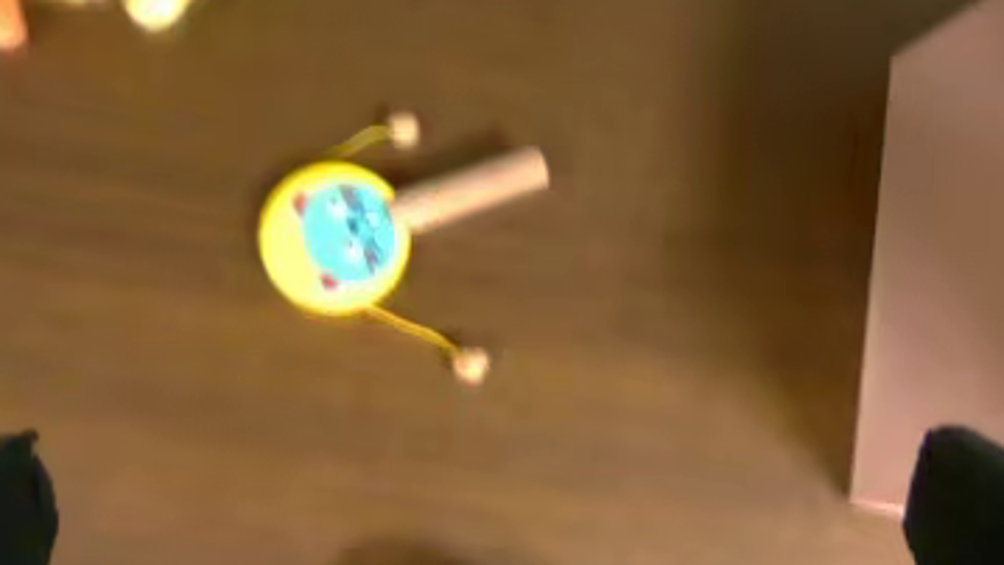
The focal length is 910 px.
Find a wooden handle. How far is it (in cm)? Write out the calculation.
Position in the image: (493, 183)
Opposite edges: (395, 217), (542, 165)
Size in pixels = √((542 - 395)² + (217 - 165)²) = 156 px
True size ≈ 5.6 cm
Depth = focal length · true size / size in pixels = 910 · 5.6 / 156 = 32.7 cm
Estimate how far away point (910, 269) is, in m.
0.336
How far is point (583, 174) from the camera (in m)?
0.345
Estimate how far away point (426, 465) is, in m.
0.301
